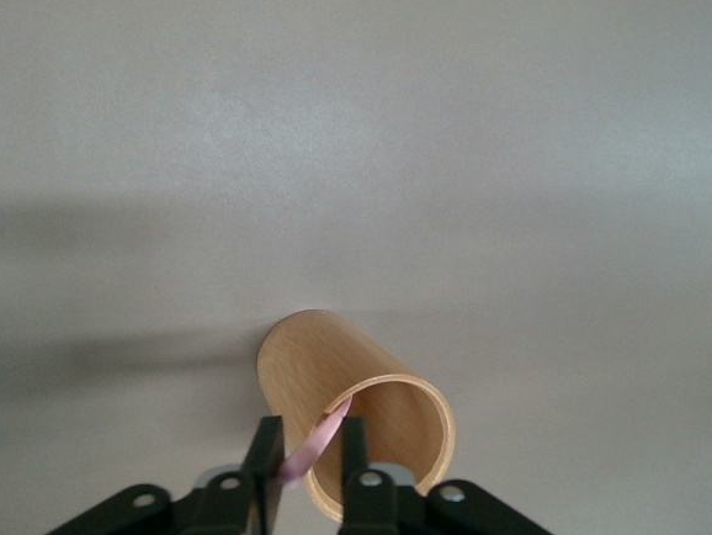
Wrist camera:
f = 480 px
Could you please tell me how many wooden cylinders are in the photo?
One wooden cylinder
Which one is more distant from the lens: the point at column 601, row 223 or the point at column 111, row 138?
the point at column 601, row 223
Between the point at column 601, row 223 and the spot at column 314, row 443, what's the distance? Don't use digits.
thirty-four centimetres
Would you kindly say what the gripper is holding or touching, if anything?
The gripper appears to be holding a thin pink strip, like a ribbon, between its fingers.
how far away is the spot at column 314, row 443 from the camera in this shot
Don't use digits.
eighteen centimetres
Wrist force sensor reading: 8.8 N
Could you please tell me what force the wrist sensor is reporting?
8.8 N
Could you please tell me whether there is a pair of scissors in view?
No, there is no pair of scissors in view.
